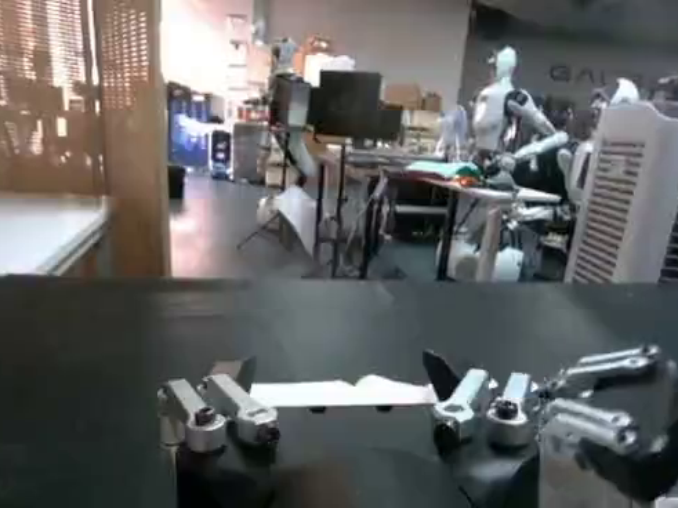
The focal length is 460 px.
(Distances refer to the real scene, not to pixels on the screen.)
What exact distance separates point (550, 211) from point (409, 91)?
219.07 inches

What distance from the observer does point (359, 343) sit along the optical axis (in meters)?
0.506

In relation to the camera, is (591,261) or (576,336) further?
(591,261)

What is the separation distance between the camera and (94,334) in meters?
0.464

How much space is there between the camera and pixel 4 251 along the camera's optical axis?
0.674m

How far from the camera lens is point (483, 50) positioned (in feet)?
22.620

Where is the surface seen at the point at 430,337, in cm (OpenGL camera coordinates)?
(10.5, -9.7, -53.4)

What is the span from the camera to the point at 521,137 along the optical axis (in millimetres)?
3089

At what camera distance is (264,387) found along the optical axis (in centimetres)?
39.9

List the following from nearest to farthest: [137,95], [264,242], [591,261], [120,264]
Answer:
[137,95], [120,264], [591,261], [264,242]

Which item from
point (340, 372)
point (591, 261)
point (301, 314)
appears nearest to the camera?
point (340, 372)

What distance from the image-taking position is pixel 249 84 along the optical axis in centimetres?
663.2

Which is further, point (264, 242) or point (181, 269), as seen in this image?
point (264, 242)

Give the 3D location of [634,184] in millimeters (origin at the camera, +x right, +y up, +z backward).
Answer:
(895, 212, -1414)

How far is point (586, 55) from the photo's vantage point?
269.02 inches

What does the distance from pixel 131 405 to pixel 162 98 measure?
0.758m

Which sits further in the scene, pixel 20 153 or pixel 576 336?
pixel 20 153

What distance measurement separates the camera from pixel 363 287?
0.670m

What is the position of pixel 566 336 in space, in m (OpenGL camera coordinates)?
(0.282, -0.102, -0.575)

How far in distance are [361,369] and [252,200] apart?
5.159 m

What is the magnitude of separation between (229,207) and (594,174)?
397.9 cm

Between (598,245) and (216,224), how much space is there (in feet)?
11.034

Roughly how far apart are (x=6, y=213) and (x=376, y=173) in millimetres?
1790
